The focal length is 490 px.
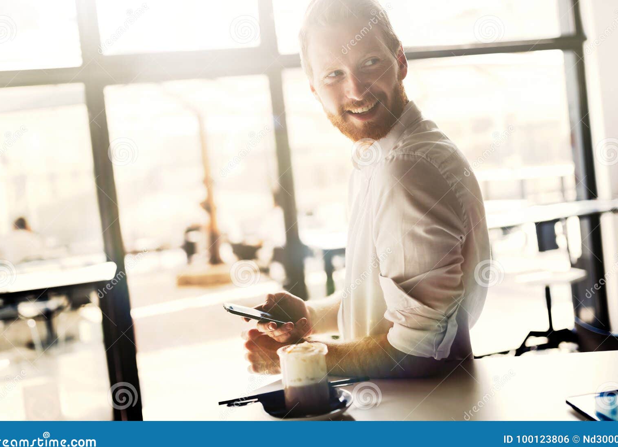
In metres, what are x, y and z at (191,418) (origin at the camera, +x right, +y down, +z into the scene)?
(-0.27, 0.44, 1.12)

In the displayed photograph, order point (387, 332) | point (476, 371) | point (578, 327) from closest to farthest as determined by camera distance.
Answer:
point (476, 371) → point (387, 332) → point (578, 327)

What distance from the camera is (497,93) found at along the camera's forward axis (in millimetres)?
3488

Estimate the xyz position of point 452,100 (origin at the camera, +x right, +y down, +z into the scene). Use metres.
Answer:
(1.06, -0.91, 3.65)

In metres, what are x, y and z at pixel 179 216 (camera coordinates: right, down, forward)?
(-1.61, -0.09, 6.15)

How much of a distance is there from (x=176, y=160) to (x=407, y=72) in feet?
12.6

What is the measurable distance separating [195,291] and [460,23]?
4.07 metres

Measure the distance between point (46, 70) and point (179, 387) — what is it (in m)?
1.88

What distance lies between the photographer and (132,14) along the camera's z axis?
2541 millimetres

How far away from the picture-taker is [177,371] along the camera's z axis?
323 cm

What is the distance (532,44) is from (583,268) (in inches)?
58.1

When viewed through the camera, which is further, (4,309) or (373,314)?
(4,309)

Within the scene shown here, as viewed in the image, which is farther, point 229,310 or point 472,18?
point 472,18

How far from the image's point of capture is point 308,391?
941 mm

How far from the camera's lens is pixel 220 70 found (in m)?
2.57

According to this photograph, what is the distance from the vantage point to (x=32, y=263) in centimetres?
345

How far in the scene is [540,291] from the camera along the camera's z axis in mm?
3742

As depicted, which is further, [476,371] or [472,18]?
[472,18]

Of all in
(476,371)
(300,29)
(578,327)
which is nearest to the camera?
(476,371)

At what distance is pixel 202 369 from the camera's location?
10.6 feet

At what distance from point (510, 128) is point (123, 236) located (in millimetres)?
2414

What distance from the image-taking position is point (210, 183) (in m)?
5.46

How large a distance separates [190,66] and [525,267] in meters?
2.23
